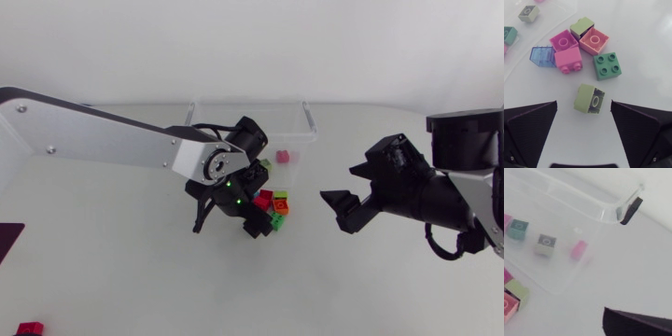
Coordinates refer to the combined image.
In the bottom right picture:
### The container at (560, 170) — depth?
Around 40.4 centimeters.

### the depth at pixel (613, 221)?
Pixel (613, 221) sits about 21.4 centimeters away.

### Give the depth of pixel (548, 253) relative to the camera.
Somewhere near 32.1 centimeters.

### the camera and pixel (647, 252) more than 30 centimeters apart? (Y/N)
Y.

